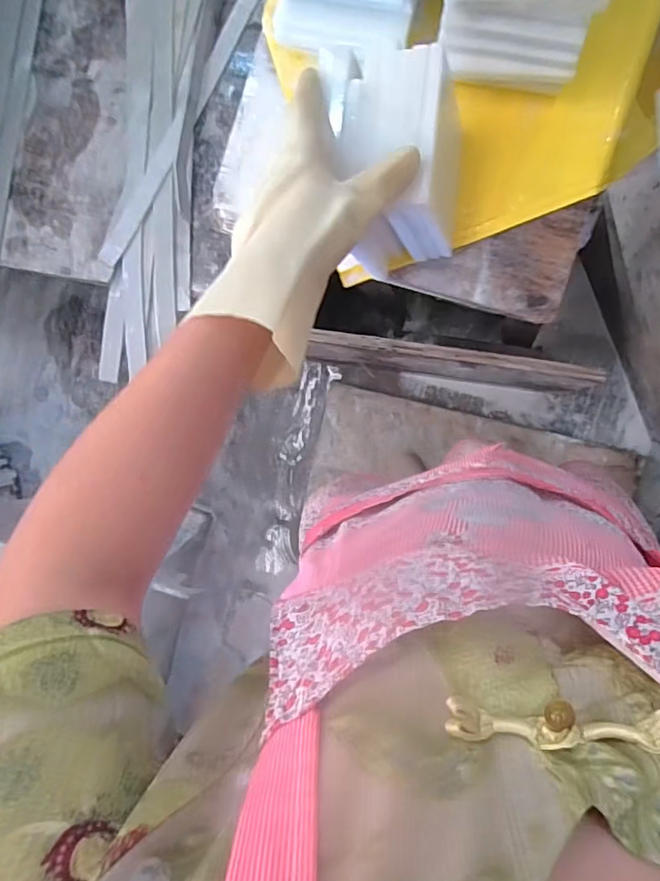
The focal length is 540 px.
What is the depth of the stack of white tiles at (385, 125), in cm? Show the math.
Endpoints: (382, 47), (414, 261)
Physical size ≈ 15.4 cm
Apparent size = √((414 - 382)² + (261 - 47)²) = 216 px
Distance from the camera = focal length × physical size / apparent size = 540 × 15.4 / 216 = 38.5 cm
